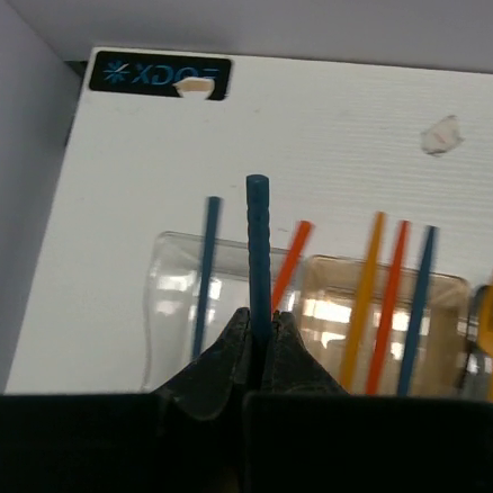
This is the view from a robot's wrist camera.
- please estimate depth for the tan box located at (x=325, y=303)
- 26.9 centimetres or so.
- Locate a black label with one point.
- (x=159, y=77)
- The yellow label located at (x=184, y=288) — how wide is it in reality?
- I can't see the yellow label here.
